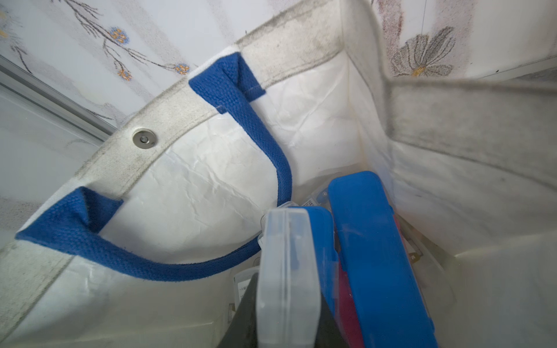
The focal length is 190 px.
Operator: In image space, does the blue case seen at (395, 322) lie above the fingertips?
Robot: No
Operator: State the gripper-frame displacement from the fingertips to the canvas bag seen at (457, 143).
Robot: Right: 5.7 centimeters, up: 6.7 centimeters, back: 0.1 centimeters
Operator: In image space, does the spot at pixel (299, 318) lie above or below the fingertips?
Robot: Below
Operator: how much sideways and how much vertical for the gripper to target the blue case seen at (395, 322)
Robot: Right: 8.1 centimeters, down: 6.5 centimeters
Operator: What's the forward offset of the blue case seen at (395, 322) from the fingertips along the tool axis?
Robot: 1.7 centimeters
